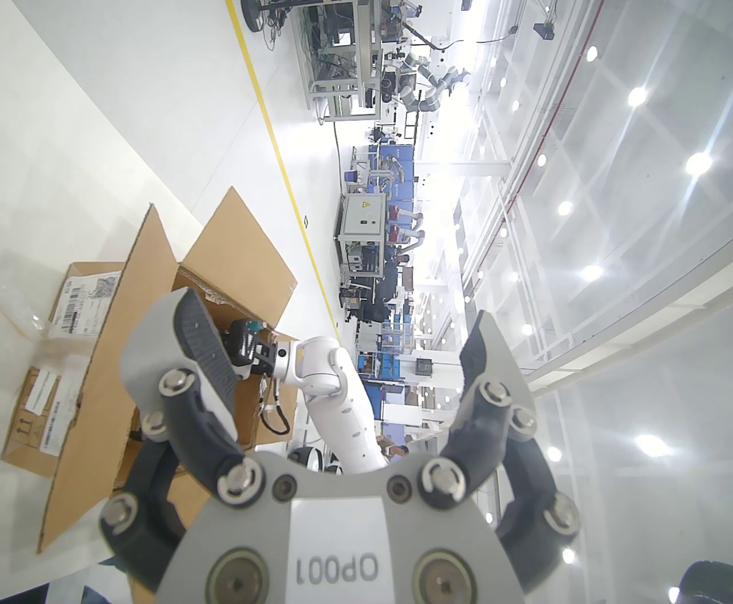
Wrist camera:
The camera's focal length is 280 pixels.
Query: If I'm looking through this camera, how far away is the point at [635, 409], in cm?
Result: 294 centimetres
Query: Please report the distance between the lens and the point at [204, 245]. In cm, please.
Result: 33 centimetres
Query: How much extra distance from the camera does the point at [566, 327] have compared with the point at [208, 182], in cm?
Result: 269 centimetres
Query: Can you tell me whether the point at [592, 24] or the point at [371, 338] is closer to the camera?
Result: The point at [592, 24]
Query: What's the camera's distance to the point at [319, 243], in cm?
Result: 383 centimetres
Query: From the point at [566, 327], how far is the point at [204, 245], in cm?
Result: 533 centimetres
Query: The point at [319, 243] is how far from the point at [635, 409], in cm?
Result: 436 centimetres
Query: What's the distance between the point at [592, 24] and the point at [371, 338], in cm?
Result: 655 centimetres
